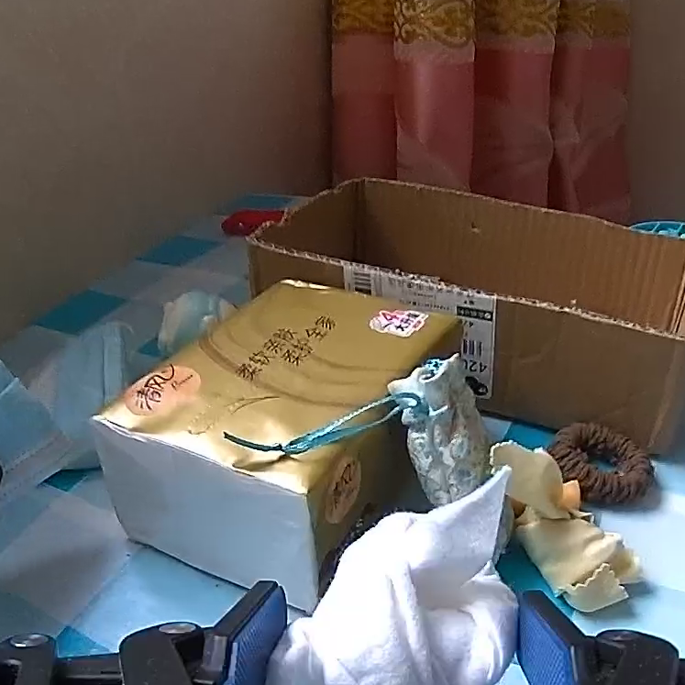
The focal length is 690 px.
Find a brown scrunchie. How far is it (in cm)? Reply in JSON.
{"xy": [575, 445], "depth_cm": 30.1}
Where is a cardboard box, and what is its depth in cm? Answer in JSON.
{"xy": [580, 316], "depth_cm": 28.4}
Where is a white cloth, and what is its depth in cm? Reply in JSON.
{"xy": [413, 631], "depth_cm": 12.0}
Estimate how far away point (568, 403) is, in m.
0.313
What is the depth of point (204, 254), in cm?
50.9
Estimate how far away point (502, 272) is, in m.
0.427
